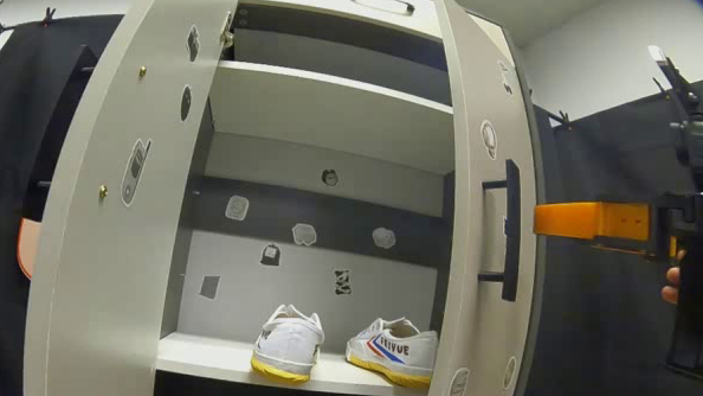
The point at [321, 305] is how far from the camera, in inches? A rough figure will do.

28

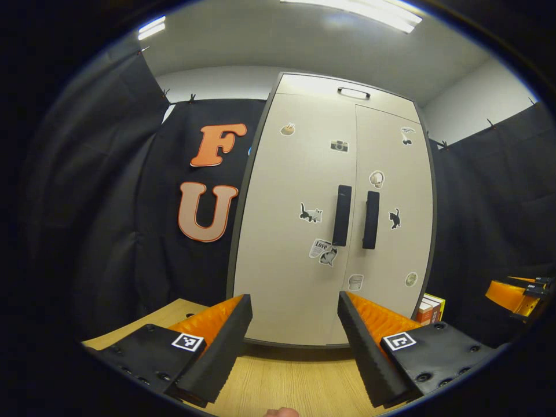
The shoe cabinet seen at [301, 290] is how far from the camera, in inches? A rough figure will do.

15

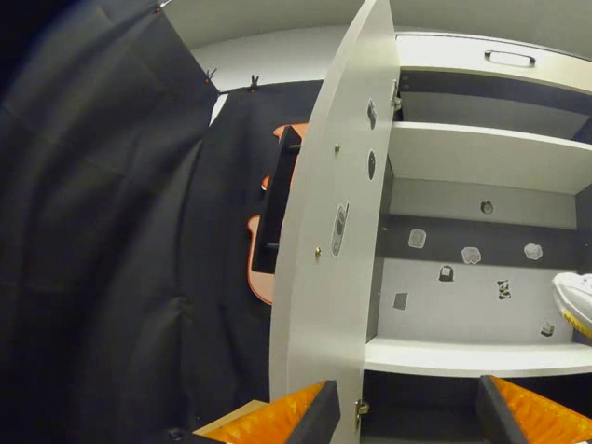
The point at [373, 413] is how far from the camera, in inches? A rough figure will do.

21

